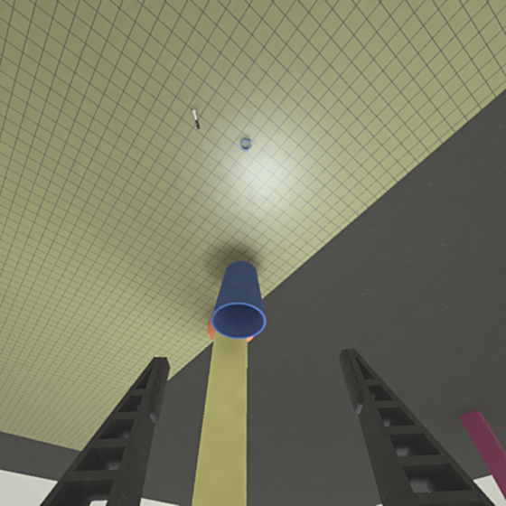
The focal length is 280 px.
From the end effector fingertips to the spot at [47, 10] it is 37.5 cm.
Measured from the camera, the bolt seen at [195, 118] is 32.4 cm away.
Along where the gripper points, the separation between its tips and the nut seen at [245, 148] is 29.0 cm.
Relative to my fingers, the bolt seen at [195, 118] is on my left.
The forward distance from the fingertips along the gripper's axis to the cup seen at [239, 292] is 21.5 cm.
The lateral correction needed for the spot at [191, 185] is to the left.
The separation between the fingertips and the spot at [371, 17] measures 33.6 cm.
